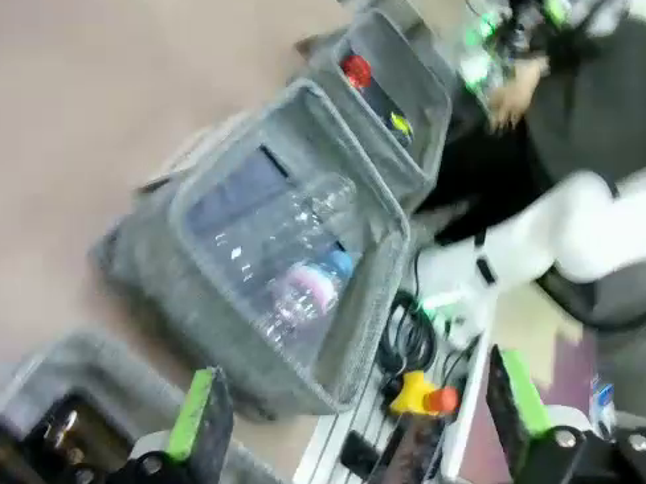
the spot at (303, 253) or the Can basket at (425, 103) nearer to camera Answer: the spot at (303, 253)
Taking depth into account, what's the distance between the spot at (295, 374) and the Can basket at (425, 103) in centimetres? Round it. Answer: 65 centimeters
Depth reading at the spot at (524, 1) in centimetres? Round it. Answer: 53 centimeters
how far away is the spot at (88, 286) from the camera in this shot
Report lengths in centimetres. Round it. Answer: 35 centimeters
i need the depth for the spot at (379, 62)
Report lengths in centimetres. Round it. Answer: 82 centimeters
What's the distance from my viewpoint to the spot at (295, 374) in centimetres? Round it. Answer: 33 centimeters
